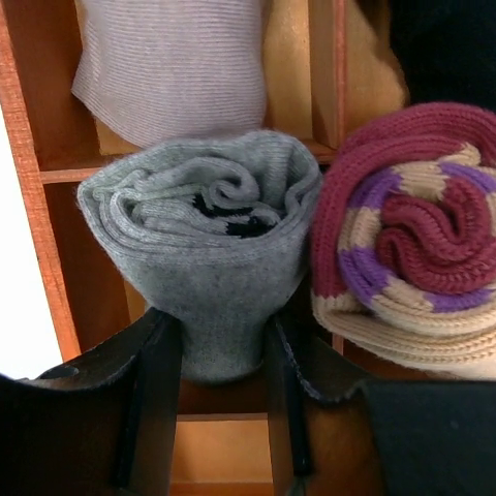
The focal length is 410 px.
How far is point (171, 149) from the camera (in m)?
0.094
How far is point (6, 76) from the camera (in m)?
0.103
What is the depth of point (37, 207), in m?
0.114
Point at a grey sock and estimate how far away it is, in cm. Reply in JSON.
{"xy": [200, 221], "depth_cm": 9.8}
